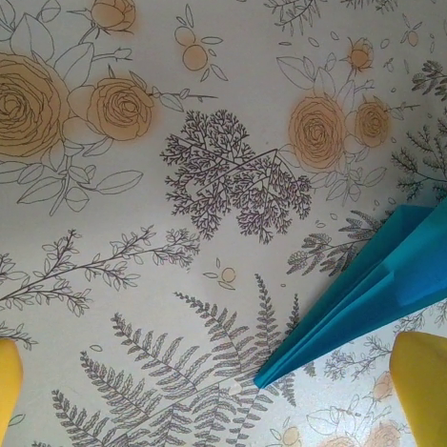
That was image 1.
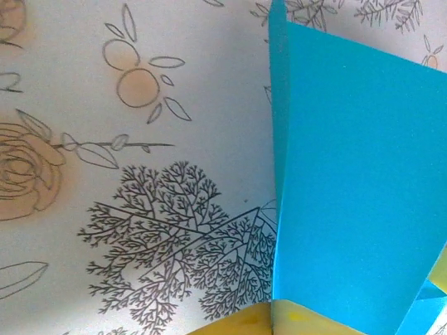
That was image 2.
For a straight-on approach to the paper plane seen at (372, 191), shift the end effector 3.9 cm right and 2.0 cm up.
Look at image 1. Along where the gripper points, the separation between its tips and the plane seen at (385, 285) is 10.7 cm.
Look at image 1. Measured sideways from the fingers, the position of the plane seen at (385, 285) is 10.7 cm right.
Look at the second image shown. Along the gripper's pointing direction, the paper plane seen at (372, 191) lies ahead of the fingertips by 4.4 cm.
